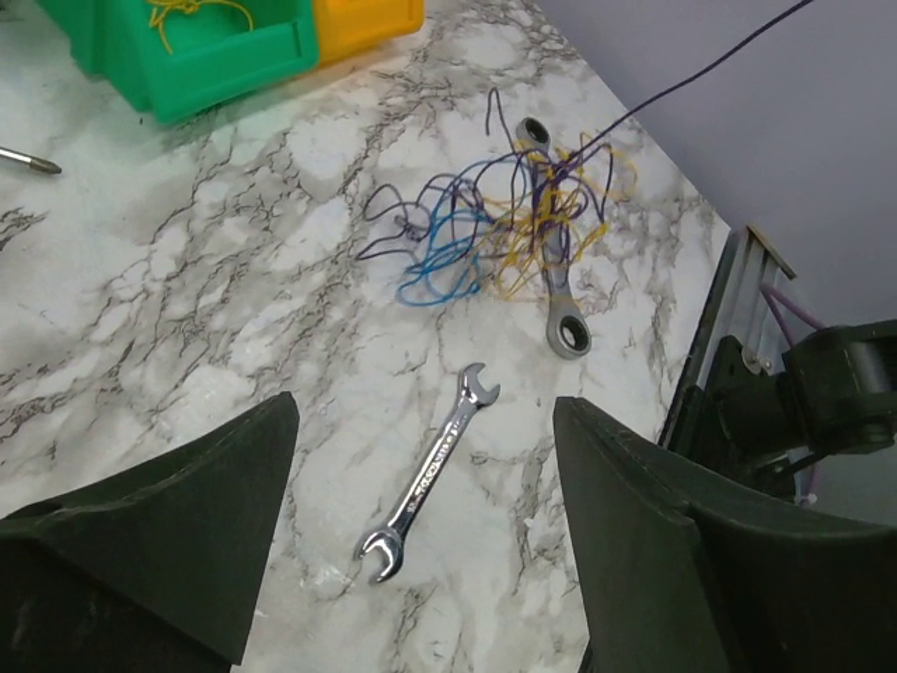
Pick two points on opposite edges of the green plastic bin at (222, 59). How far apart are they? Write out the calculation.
Real span: about 13.1 cm
Edge pixels: (77, 61), (317, 61)
Apparent span = 317 - 77 = 240 px
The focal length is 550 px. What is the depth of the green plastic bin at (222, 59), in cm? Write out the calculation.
Distance from the camera = focal length * real span / apparent span = 550 * 13.1 / 240 = 30.0 cm
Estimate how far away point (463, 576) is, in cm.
30.4
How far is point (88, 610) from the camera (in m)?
0.06
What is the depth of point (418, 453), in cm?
31.9
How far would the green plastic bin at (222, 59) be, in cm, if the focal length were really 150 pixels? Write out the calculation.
Distance from the camera = focal length * real span / apparent span = 150 * 13.1 / 240 = 8.2 cm
